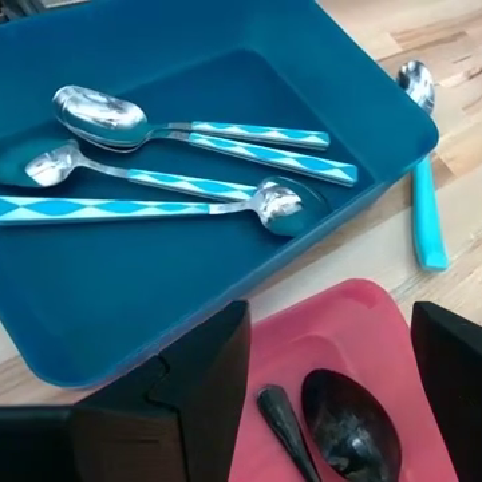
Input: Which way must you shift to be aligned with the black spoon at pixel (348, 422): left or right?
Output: I'm going with right.
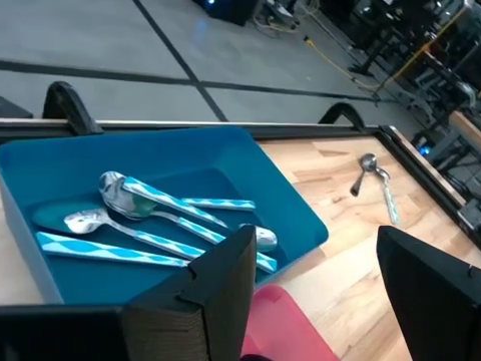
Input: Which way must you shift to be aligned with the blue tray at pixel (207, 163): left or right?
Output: I'm going with left.
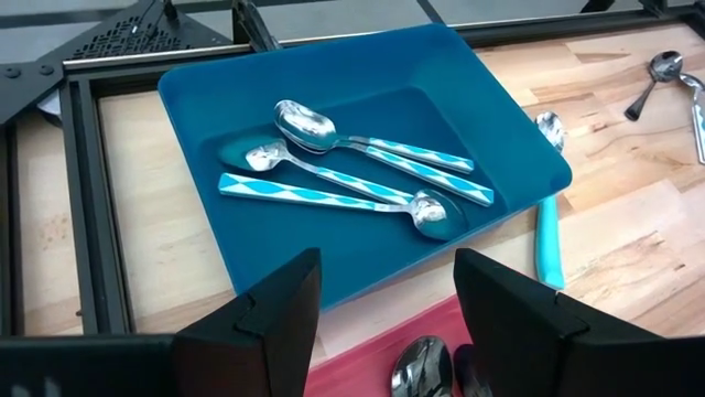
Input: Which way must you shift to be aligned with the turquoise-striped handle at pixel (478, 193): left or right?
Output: I'm going with right.
